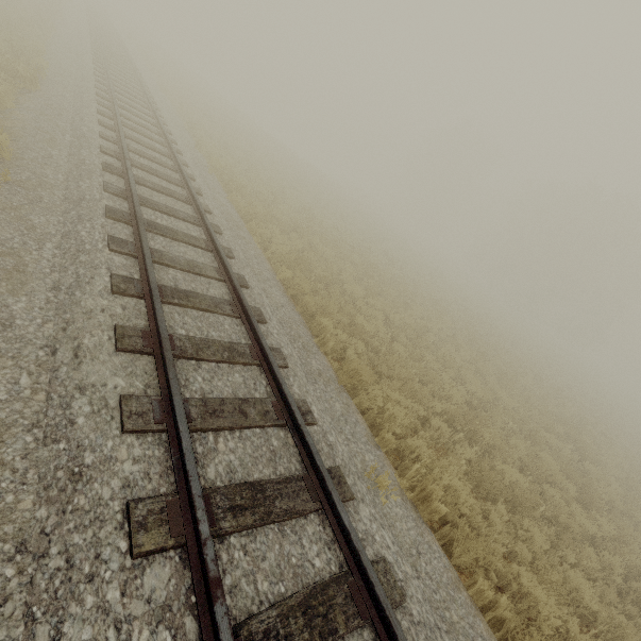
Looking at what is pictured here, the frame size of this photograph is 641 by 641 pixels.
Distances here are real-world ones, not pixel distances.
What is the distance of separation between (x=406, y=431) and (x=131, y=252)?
645 cm

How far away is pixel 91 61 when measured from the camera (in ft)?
48.9

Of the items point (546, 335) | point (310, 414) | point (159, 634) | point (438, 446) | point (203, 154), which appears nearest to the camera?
point (159, 634)

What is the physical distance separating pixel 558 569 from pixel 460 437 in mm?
2848

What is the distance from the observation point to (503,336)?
2441cm

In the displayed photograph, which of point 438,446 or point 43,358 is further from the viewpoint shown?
point 438,446

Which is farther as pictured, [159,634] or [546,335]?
[546,335]

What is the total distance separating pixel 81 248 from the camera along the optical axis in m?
4.93

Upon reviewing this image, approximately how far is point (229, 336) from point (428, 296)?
1594 cm

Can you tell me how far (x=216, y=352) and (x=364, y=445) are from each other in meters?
2.71

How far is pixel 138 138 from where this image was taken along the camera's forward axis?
10067 mm

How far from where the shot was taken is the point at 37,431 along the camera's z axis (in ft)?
9.56

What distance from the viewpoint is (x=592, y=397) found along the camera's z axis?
88.6ft

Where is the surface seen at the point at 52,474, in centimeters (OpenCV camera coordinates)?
(-215, 124, 270)

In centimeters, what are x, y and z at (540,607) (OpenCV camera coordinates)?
(316, 412, 490)

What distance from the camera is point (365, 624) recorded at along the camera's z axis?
3.06 metres

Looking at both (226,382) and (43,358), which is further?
(226,382)

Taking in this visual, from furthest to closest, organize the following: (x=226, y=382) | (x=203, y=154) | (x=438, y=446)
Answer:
1. (x=203, y=154)
2. (x=438, y=446)
3. (x=226, y=382)

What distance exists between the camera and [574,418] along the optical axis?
16824 mm

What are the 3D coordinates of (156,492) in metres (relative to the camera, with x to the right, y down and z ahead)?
(-1.43, 1.50, 2.95)

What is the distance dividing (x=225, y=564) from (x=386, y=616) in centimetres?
153

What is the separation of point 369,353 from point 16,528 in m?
7.71

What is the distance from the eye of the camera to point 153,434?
3.33 m
